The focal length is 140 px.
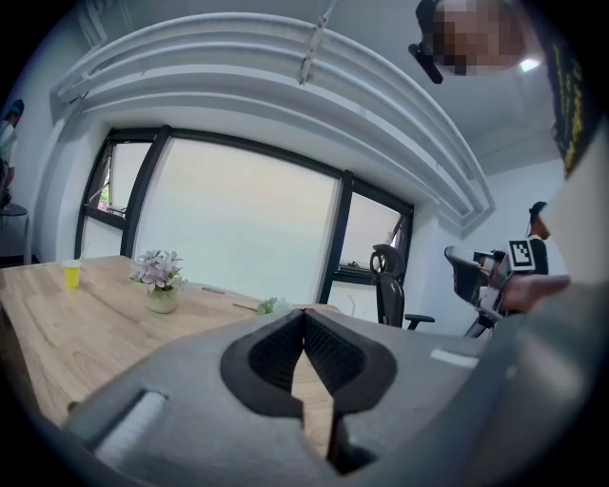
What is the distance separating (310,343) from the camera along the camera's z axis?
93mm

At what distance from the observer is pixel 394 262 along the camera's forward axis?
607mm

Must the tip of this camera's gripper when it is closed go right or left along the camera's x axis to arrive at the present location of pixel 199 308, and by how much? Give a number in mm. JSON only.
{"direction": "left", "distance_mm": 403}

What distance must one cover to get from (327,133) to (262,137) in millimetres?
487

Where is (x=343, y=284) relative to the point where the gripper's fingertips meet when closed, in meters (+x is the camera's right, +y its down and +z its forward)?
(0.338, 0.325, 1.109)

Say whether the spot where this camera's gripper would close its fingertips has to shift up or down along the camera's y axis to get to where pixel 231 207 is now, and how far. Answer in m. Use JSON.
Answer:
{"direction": "up", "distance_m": 0.311}

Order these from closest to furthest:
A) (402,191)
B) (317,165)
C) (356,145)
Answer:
1. (356,145)
2. (317,165)
3. (402,191)

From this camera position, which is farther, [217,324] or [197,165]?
[197,165]

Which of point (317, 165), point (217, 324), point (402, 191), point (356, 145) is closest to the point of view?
point (217, 324)

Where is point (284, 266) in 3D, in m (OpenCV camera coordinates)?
(-0.163, 0.193, 1.104)

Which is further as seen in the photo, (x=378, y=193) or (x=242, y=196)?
(x=378, y=193)

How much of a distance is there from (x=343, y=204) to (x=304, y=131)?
2.045 ft

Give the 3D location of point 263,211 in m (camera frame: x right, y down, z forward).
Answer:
(-0.318, -0.234, 1.058)

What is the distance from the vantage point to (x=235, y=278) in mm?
1002

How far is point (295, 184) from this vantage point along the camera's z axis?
3.690ft

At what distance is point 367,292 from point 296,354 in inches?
55.15

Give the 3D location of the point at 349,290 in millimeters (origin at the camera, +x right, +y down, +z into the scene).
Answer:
(406, 440, 1234)

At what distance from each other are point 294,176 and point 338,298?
1112mm

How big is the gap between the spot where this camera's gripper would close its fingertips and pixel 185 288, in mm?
728

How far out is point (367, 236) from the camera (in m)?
1.424

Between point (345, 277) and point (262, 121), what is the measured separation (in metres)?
1.321

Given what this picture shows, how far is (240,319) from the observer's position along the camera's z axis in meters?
0.467

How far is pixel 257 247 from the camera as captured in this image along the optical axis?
104.7 cm

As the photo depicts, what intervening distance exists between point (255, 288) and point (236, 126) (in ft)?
3.996

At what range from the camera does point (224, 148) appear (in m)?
0.958

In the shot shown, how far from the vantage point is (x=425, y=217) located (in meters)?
1.254
